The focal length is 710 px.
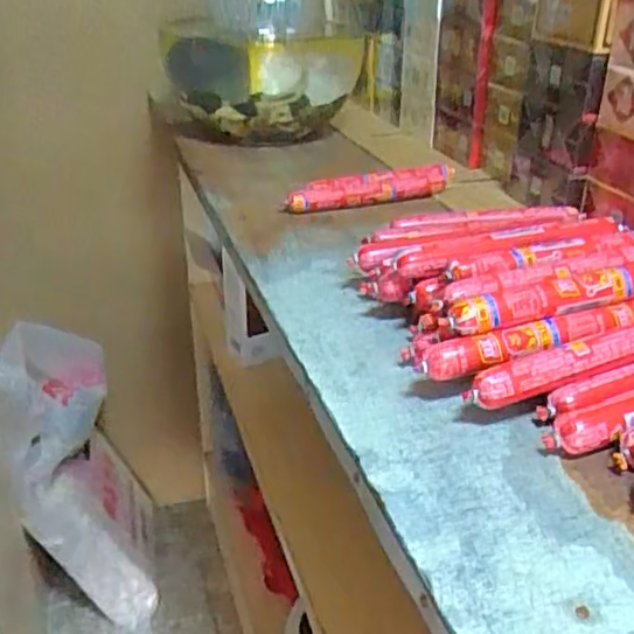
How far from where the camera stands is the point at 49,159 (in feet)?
3.332

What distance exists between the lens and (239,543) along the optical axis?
1.209 metres

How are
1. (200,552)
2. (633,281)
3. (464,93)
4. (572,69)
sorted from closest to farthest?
(633,281) → (572,69) → (464,93) → (200,552)

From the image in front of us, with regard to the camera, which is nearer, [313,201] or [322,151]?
[313,201]

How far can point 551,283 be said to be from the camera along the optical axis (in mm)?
391

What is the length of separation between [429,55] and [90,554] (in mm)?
868

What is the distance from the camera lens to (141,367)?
1.204 metres

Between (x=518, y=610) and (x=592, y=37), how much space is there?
463 millimetres

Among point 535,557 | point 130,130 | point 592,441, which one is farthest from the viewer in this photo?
point 130,130

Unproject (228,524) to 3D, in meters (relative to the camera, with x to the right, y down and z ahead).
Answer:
(-0.149, 0.350, 1.234)

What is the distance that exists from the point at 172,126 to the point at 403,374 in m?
0.608

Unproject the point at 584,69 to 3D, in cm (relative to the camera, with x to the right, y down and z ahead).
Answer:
(22.1, -20.4, 57.1)

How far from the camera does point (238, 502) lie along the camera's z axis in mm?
1225

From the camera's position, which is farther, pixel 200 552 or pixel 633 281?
pixel 200 552

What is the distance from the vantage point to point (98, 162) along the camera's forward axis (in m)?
0.999

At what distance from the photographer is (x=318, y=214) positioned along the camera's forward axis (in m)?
0.628

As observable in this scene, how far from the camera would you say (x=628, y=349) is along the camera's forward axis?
14.61 inches

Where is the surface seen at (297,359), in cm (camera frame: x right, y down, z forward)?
(-1.1, 2.4, 42.0)

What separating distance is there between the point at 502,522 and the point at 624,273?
0.587 feet

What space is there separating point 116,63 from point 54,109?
138 millimetres

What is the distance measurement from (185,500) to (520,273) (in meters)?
1.129

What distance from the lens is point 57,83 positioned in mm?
932

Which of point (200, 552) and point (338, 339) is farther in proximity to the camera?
point (200, 552)
